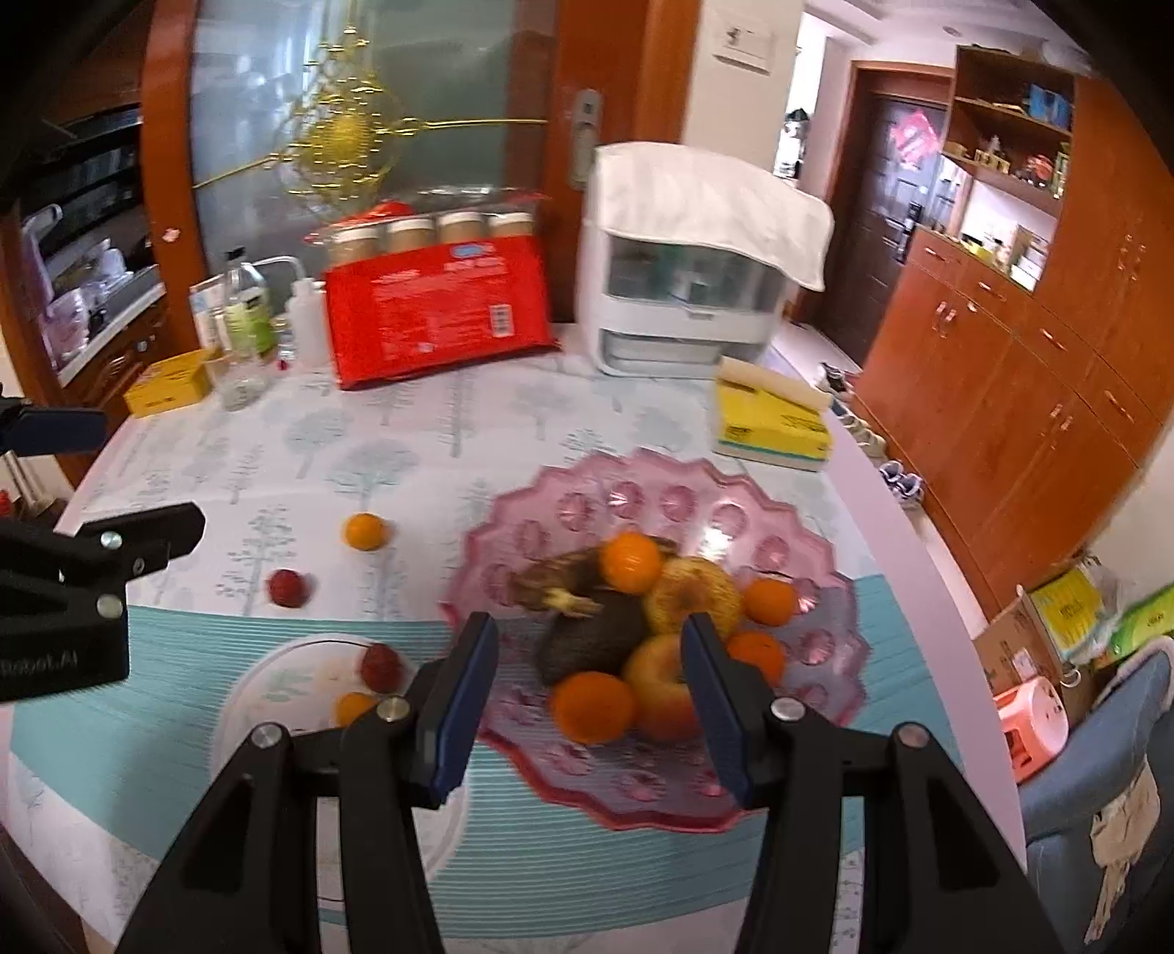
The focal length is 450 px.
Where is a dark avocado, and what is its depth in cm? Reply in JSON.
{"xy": [591, 643], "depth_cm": 25.4}
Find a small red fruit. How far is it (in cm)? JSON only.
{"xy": [287, 588], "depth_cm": 28.5}
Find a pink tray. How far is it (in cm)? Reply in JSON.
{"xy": [691, 798], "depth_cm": 19.5}
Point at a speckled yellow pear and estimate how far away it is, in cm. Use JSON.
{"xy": [690, 595], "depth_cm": 28.1}
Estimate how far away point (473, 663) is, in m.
0.096
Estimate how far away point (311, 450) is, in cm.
42.2
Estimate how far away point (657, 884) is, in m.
0.197
